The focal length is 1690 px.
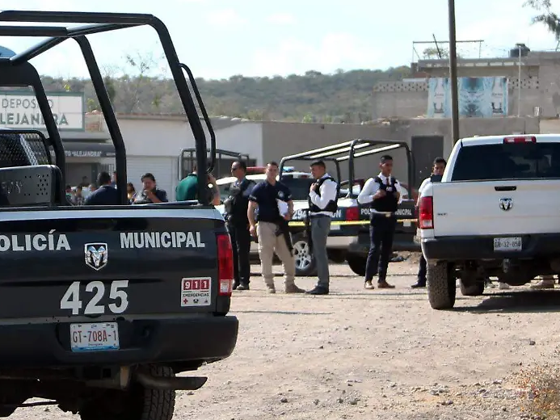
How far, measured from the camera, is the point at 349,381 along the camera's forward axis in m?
14.0

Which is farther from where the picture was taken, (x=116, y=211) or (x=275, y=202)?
(x=275, y=202)

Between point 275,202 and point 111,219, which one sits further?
point 275,202

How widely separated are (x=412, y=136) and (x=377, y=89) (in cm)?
1410

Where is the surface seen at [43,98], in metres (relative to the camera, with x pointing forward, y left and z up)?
(10.76, 1.52, 0.72)

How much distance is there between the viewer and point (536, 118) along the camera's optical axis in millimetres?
61451

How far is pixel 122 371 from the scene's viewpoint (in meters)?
9.13

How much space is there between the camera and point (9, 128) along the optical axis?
34.6 feet

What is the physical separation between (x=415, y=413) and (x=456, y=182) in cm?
712

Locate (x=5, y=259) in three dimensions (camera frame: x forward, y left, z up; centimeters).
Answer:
(862, 141, -26)

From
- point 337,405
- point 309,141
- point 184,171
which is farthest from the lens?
point 309,141

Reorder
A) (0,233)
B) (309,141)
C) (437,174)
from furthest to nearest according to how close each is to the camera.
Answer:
(309,141)
(437,174)
(0,233)

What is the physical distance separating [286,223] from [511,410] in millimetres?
11050

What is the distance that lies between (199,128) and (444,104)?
6021cm

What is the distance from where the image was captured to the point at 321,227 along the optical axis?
2370cm

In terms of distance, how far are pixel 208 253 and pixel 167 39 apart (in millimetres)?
1214

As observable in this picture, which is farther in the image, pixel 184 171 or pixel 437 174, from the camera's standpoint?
pixel 184 171

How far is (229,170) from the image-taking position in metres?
49.1

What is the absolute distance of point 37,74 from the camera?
1050 centimetres

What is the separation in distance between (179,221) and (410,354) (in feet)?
21.2

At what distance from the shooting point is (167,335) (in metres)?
9.11

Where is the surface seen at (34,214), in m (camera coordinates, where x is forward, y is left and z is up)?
(8.81, 1.29, -0.02)

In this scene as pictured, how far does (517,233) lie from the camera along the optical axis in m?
19.3
